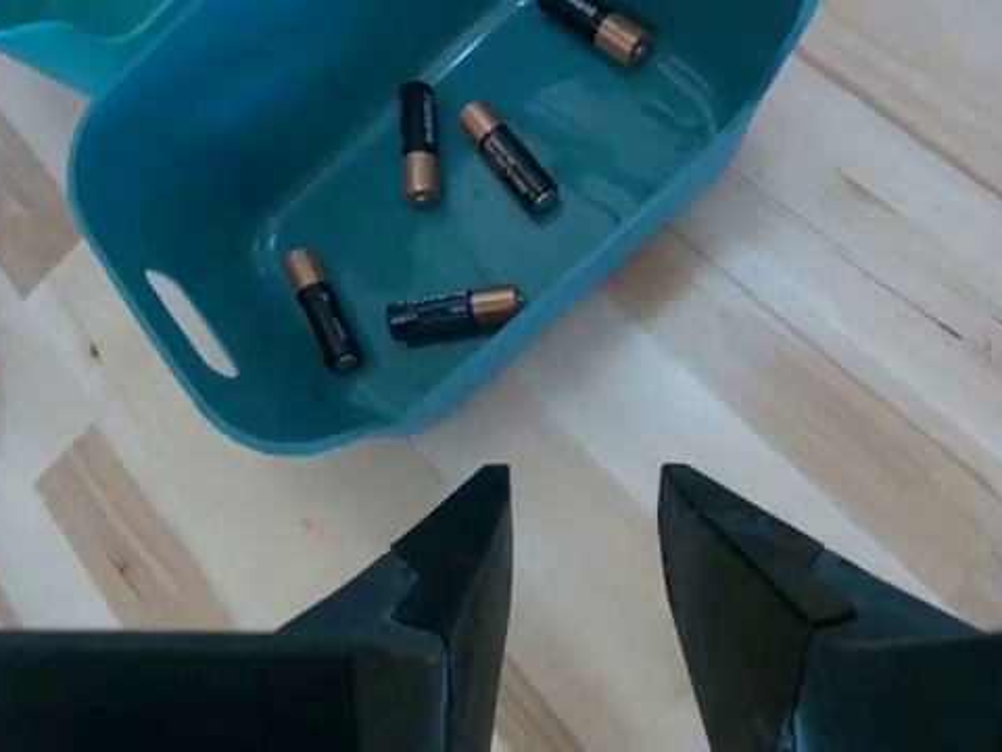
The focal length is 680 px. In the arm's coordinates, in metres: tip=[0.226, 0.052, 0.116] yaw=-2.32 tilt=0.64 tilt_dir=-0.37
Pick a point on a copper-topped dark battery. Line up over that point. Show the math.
Copper-topped dark battery: pixel (504, 153)
Going straight down, the gripper lands at: (647, 519)
Offset right in the picture ≈ -0.045 m
Offset up in the picture ≈ 0.133 m
Picture right, in the arm's axes = (cos(yaw), sin(yaw)) = (cos(-2.32), sin(-2.32)) = (-0.681, -0.732)
Picture up, in the arm's axes = (-sin(yaw), cos(yaw)) = (0.732, -0.681)
Move = offset right × picture right + offset up × picture up = -0.045 × (-0.681, -0.732) + 0.133 × (0.732, -0.681) = (0.128, -0.058) m
Goal = tip + move = (0.226, 0.052) + (0.128, -0.058) = (0.354, -0.006) m
Length of the move = √(0.128² + (-0.058)²) = 0.141 m
Lined up before the move (within 0.02 m)? 0.141 ≥ 0.02, so no
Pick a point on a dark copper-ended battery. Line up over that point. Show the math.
Dark copper-ended battery: pixel (462, 314)
Going straight down, the gripper lands at: (647, 519)
Offset right in the picture ≈ -0.060 m
Offset up in the picture ≈ 0.072 m
Picture right, in the arm's axes = (cos(yaw), sin(yaw)) = (cos(-2.32), sin(-2.32)) = (-0.681, -0.732)
Picture up, in the arm's axes = (-sin(yaw), cos(yaw)) = (0.732, -0.681)
Move = offset right × picture right + offset up × picture up = -0.060 × (-0.681, -0.732) + 0.072 × (0.732, -0.681) = (0.094, -0.005) m
Goal = tip + move = (0.226, 0.052) + (0.094, -0.005) = (0.320, 0.047) m
Length of the move = √(0.094² + (-0.005)²) = 0.094 m
Lined up before the move (within 0.02 m)? 0.094 ≥ 0.02, so no
